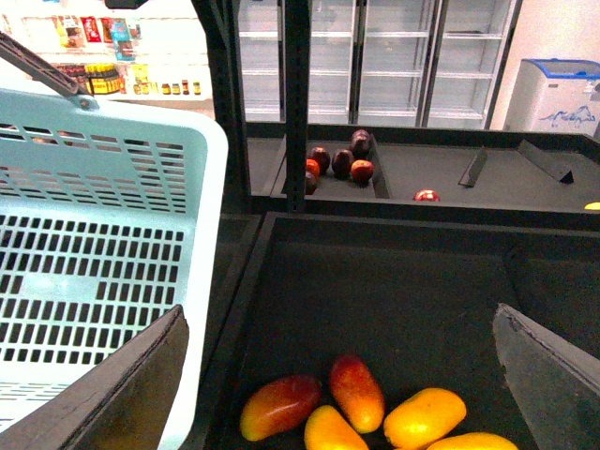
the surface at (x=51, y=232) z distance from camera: 453mm
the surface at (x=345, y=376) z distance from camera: 529mm
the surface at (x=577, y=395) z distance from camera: 73mm
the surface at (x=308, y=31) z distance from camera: 669mm
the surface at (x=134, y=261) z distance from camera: 458mm
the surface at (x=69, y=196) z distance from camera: 443mm
